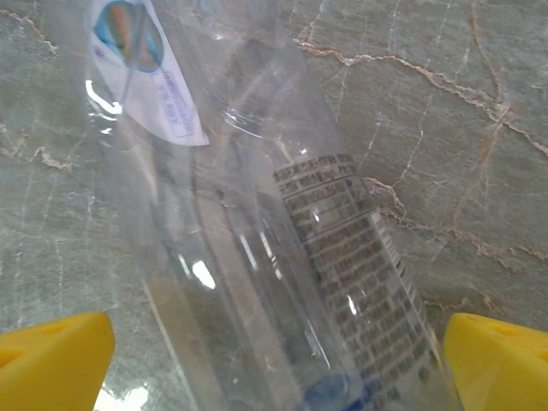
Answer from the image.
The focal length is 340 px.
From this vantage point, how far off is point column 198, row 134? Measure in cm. 11.5
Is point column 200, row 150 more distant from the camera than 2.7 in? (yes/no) Yes.
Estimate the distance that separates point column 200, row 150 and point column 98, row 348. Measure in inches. 2.6
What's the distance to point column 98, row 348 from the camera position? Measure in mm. 87
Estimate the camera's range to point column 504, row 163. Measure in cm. 10.2
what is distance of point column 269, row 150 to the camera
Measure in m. 0.111
